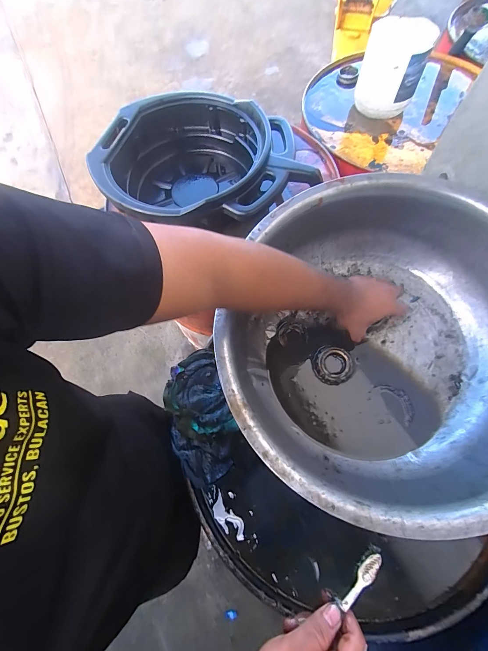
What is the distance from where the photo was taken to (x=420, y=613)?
0.399 metres

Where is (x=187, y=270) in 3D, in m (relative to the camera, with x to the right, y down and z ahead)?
(-0.052, -0.050, 0.257)

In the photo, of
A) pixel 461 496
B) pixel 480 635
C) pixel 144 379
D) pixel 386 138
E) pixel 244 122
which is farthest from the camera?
pixel 144 379

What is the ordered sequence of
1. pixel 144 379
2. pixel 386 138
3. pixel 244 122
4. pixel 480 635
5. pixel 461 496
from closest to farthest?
pixel 461 496, pixel 480 635, pixel 244 122, pixel 386 138, pixel 144 379

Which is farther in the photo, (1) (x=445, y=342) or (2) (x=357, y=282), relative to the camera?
(1) (x=445, y=342)

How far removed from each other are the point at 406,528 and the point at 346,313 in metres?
0.288

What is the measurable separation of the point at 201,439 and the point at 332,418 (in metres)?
0.228

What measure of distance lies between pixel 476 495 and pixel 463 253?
1.276ft

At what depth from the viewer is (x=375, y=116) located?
83.8 cm

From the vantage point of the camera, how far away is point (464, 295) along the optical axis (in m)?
0.526

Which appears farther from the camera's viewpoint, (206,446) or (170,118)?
(170,118)

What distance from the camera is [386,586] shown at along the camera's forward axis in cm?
41.7

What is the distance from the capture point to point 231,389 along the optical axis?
1.281ft

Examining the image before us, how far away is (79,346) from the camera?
1.401m

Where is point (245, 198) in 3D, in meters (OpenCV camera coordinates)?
(0.003, -0.254, 0.560)

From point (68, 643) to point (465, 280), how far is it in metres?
0.701

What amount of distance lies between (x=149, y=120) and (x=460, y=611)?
109.5 cm

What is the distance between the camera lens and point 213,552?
3.777ft

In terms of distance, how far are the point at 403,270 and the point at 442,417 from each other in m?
0.284

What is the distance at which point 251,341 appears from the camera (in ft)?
1.682

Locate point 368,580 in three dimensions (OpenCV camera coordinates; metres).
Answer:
(0.121, 0.248, 0.272)

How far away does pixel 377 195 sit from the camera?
0.492 metres

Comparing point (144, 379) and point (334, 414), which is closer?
point (334, 414)
